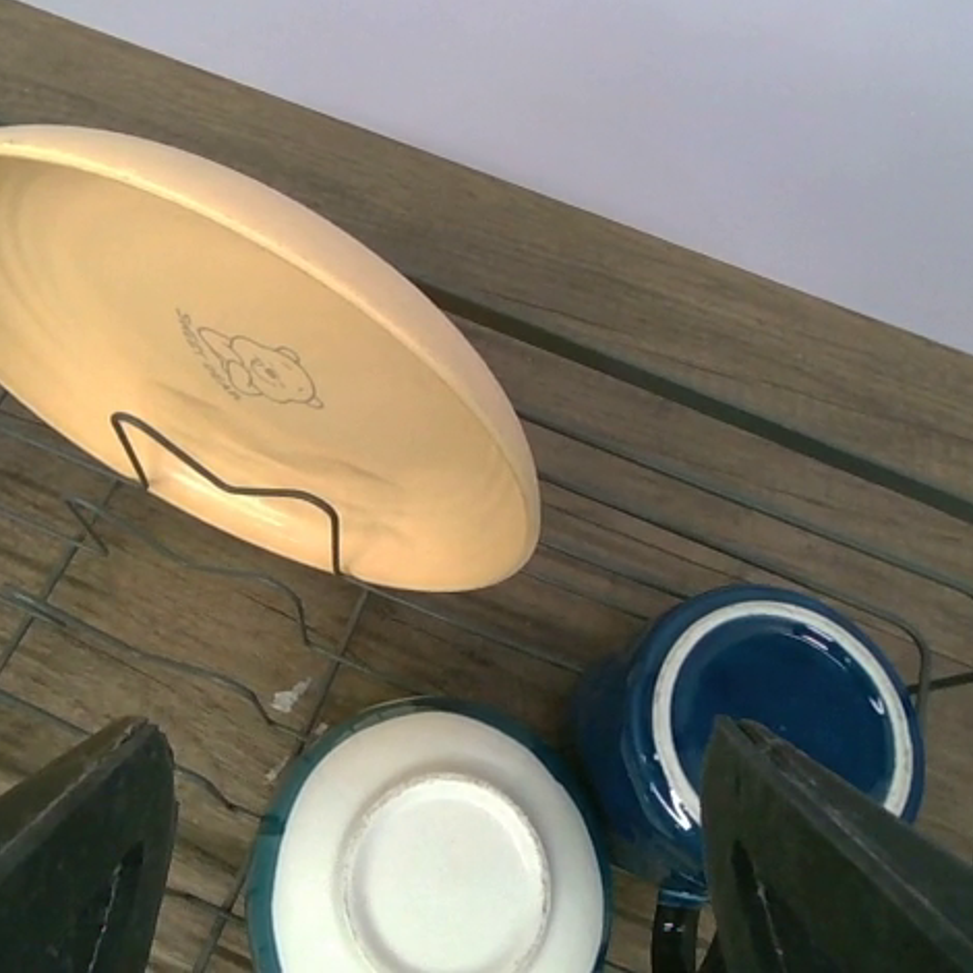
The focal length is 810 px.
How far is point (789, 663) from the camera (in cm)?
22.4
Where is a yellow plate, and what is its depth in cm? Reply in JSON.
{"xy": [203, 332], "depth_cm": 24.7}
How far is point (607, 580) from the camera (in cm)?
34.2
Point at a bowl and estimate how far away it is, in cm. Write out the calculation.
Location: (435, 860)
Endpoints: (257, 836), (593, 836)
Size in the image = 593 - 257 = 336 px
Actual size ≈ 9.6 cm
Depth = focal length · actual size / size in the image = 810 · 9.6 / 336 = 23.1 cm
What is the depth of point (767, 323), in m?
0.407
